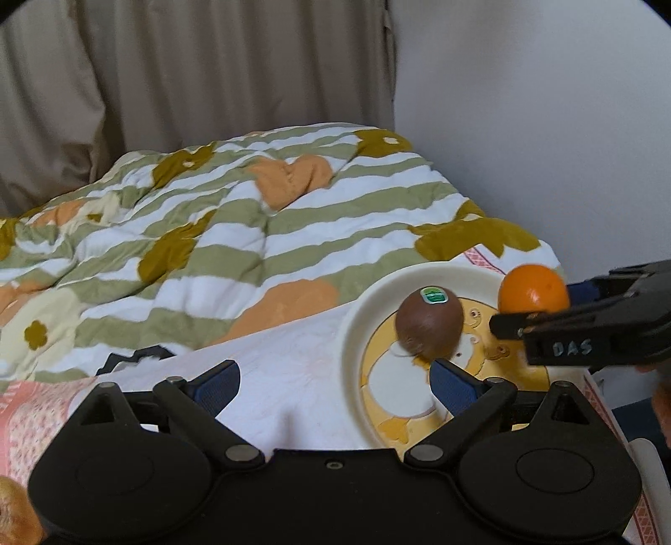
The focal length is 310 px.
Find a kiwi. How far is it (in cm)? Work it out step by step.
Pixel: (430, 327)
Opposite edges: (429, 286), (429, 362)
Size in the image = 362 − 286 = 76 px
True size ≈ 5.7 cm
Distance from the camera = focal length × true size / size in the image = 310 × 5.7 / 76 = 23.2 cm
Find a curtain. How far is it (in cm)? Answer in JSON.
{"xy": [210, 84], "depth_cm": 91.8}
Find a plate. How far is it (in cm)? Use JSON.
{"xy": [357, 336], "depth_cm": 23.3}
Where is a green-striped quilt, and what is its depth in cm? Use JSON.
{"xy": [252, 218], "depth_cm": 62.0}
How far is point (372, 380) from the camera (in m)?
0.23
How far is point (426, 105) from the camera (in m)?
0.90
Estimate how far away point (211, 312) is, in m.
0.48
